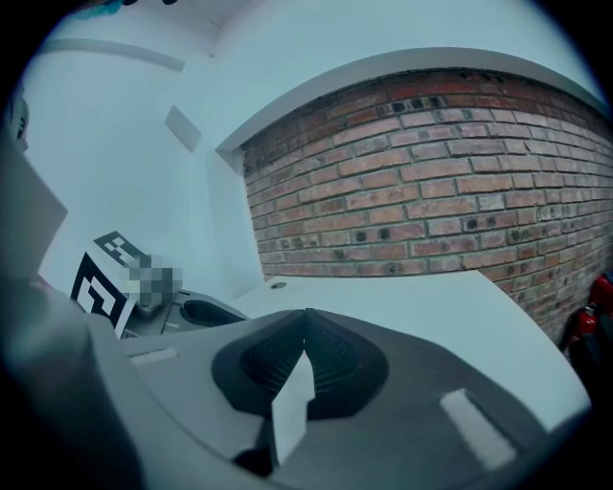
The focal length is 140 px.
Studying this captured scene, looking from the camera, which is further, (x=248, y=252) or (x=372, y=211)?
(x=248, y=252)

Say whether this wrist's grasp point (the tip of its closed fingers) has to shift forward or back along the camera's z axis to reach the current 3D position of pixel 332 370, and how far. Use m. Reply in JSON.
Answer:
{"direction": "back", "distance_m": 0.037}

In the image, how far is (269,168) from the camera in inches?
24.06

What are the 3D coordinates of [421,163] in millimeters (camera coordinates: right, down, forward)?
(351, -246, 340)

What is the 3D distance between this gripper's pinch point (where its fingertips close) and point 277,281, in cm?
54.7

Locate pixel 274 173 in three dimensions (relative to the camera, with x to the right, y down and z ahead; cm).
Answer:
(-14.6, -31.2, 60.2)

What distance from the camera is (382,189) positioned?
1.363 feet

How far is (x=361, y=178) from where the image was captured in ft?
1.444

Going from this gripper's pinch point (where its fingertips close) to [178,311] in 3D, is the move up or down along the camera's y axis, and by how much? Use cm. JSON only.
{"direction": "down", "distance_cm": 1.8}

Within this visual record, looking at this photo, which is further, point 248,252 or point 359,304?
point 248,252

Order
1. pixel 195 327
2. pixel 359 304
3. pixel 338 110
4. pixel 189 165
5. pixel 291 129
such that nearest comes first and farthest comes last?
pixel 195 327 → pixel 359 304 → pixel 338 110 → pixel 291 129 → pixel 189 165

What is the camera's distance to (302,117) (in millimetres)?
486

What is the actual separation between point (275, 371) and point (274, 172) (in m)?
0.675

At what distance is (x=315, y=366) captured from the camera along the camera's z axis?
8.7 centimetres

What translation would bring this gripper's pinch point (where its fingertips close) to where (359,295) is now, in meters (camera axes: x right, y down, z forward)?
(0.160, 0.098, 0.288)

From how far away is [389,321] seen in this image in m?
0.260

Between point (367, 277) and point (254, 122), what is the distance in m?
0.746

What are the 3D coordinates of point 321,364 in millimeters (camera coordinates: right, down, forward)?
(10, 82, 81)

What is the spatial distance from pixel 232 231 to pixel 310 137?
535 mm

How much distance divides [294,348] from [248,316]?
36.3 centimetres

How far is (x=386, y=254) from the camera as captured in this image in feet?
1.453

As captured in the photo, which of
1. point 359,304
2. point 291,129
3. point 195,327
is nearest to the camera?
point 195,327

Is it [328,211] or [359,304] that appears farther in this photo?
[328,211]

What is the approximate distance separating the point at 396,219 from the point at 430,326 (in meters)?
0.317

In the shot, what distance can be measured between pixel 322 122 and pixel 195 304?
65.3cm

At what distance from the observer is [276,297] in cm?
48.5

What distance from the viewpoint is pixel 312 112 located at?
462 mm
